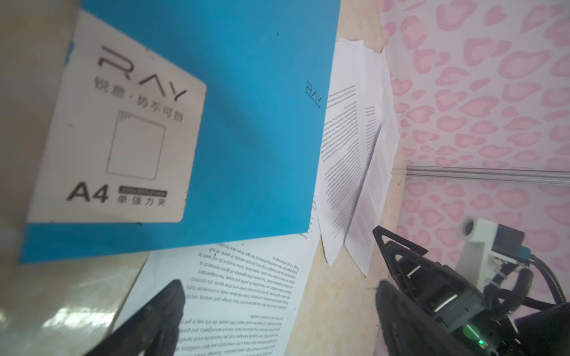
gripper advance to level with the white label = 3.4 cm.
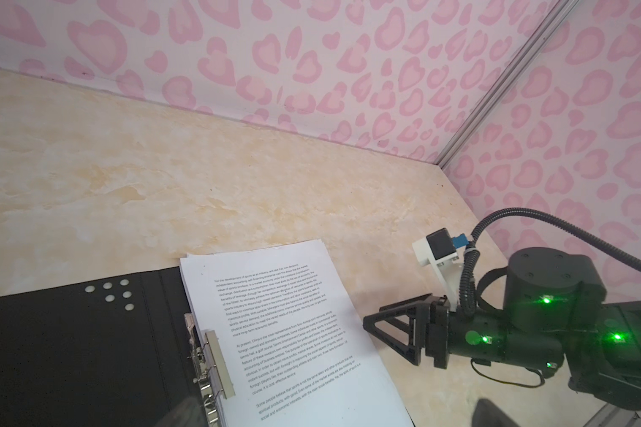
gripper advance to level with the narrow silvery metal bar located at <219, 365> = 15.0 cm.
